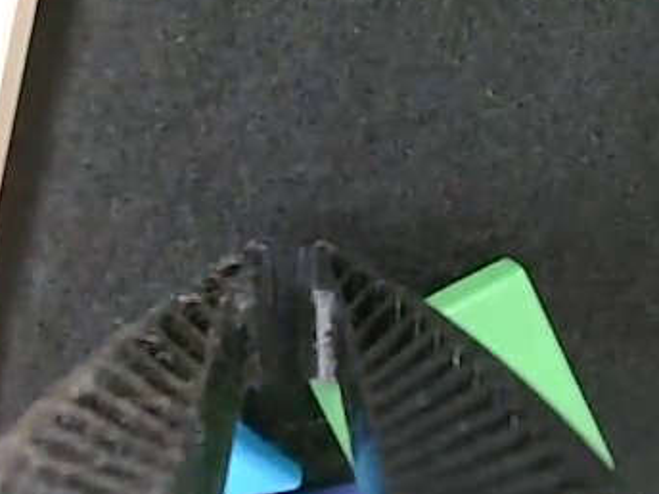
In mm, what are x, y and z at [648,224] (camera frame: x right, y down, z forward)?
(49, -3, 133)

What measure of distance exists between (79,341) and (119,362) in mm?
29

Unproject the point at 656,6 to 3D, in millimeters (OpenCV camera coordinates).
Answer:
(49, -36, 127)

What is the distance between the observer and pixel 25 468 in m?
0.092

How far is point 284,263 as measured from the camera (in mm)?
131

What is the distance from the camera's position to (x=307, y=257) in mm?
126

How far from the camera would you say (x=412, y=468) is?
3.59 inches

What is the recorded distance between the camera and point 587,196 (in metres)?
0.132

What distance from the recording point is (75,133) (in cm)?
12.6

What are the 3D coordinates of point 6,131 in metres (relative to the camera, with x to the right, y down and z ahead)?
(-0.045, -0.016, 0.122)

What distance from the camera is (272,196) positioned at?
0.424 ft

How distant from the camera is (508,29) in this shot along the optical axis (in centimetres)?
12.7

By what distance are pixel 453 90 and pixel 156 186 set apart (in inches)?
1.82

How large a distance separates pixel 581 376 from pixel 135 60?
8.3cm

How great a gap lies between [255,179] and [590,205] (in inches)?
2.01

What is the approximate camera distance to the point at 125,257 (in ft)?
0.427

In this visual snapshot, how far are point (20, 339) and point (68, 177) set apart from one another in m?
0.025

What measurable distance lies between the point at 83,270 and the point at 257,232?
2.6 centimetres
